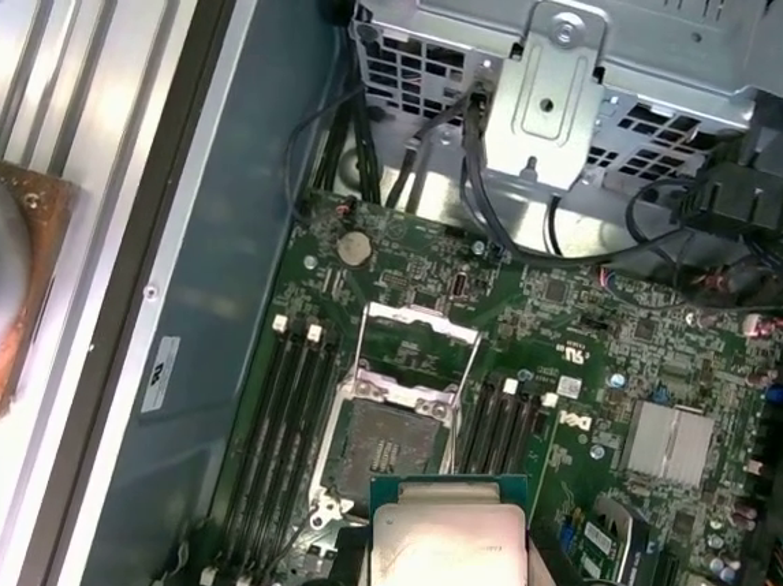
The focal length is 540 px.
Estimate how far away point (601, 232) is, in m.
0.34
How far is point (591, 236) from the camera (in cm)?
34.2
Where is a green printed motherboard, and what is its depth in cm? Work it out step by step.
Location: (625, 409)
Edges: (249, 379), (733, 507)
Span in pixels = sqrt((733 - 249)^2 + (507 - 379)^2) = 501 px
Physical span: about 29.7 cm
Distance = focal length * physical span / span in pixels = 540 * 29.7 / 501 = 32.0 cm
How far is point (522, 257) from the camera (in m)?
0.31
